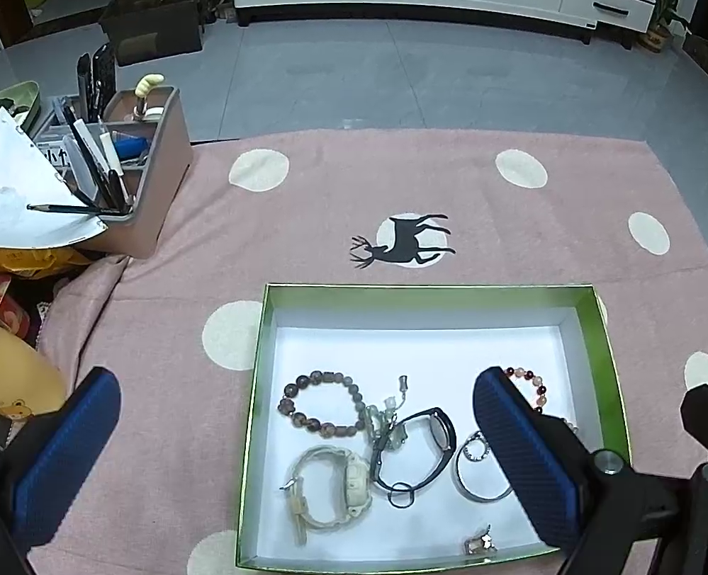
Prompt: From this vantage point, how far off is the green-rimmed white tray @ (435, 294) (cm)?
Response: Approximately 33.3 cm.

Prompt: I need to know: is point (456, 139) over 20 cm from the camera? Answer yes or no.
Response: yes

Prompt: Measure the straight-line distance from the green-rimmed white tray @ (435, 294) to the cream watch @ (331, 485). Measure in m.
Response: About 0.167 m.

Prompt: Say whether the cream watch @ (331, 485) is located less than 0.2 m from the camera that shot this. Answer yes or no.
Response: no

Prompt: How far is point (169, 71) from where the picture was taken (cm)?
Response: Approximately 134.6 cm.

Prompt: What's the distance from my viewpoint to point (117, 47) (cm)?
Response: I'd say 129.6 cm.

